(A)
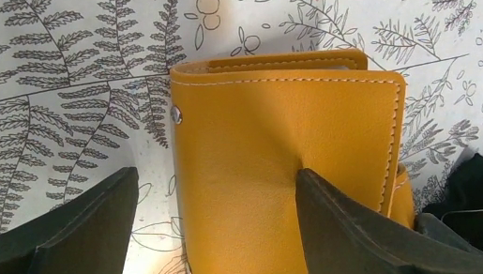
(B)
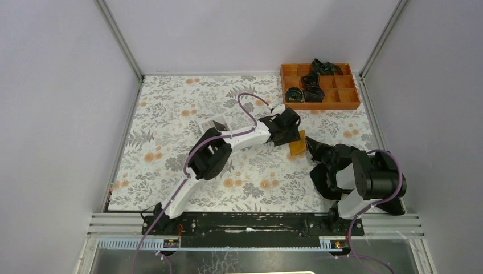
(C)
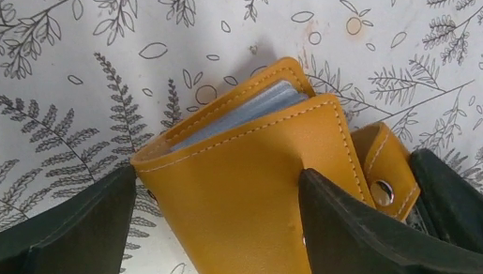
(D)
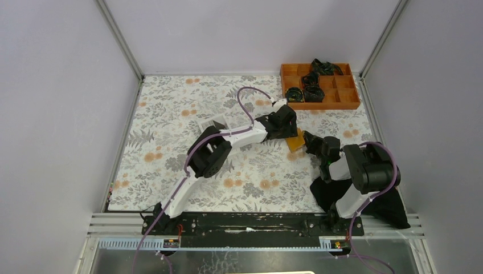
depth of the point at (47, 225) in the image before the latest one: 0.089m
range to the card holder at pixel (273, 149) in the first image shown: 0.147m
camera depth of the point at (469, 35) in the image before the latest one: 0.223m
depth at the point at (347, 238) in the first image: 0.093m
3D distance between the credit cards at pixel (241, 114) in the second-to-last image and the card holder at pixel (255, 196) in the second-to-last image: 0.031m
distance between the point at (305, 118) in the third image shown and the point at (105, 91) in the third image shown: 0.071m
